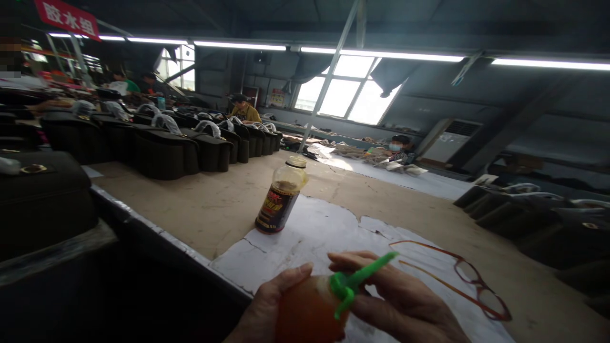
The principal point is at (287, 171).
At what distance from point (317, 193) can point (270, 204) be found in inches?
12.70

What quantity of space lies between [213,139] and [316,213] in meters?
0.47

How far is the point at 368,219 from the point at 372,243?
0.388 ft

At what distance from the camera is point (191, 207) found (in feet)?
1.21

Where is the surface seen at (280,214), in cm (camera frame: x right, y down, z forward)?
(-1.5, 11.5, 31.0)

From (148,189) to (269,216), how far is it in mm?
349

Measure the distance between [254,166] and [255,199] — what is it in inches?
11.75

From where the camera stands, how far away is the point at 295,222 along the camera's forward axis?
387mm

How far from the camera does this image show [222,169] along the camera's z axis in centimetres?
59.9

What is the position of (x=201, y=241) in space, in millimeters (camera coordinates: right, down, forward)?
(-158, 169, 277)

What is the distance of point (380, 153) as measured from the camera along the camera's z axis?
1.71 meters

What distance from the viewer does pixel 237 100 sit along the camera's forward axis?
2.10m

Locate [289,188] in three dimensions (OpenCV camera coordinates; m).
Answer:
(0.001, 0.042, 0.282)

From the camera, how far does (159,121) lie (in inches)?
19.57

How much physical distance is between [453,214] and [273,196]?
32.63 inches

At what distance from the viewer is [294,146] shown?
3.762 ft

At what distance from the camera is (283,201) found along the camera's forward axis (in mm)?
294

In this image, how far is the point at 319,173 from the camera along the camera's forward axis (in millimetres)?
793
